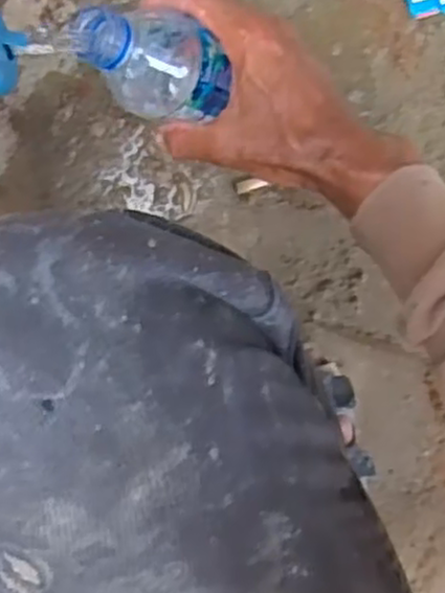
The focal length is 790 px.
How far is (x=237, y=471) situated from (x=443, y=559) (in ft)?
1.497

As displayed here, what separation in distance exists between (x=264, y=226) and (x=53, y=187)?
0.170 meters

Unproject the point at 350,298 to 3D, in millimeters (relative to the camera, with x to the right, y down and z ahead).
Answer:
(101, 1, 625)

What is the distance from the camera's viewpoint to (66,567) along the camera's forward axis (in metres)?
0.214

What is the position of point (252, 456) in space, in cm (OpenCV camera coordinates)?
(0.9, 4.8, 24.1)

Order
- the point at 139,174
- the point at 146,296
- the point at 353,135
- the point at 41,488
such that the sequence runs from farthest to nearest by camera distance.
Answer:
the point at 139,174, the point at 353,135, the point at 146,296, the point at 41,488

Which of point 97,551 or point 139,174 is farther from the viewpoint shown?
point 139,174

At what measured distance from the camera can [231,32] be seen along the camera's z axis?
1.446 feet

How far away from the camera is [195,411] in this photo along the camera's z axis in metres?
0.225

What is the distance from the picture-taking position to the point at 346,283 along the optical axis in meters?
0.624

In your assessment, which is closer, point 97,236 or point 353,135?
point 97,236

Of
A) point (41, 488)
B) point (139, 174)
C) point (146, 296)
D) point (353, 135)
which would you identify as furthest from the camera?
point (139, 174)

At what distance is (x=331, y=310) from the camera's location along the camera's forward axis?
2.057 ft

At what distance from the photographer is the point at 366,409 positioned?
2.059ft

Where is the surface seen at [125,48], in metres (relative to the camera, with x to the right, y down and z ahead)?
(-0.054, -0.137, 0.429)

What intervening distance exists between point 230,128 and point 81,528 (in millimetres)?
290

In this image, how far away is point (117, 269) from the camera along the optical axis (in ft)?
0.734

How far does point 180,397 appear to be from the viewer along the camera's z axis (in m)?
0.222

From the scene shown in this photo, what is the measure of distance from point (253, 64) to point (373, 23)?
0.745 feet

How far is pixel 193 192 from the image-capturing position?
0.615 meters

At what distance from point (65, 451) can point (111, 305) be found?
4.1 cm

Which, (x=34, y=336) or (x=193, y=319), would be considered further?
(x=193, y=319)

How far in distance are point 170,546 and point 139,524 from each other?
0.040 ft
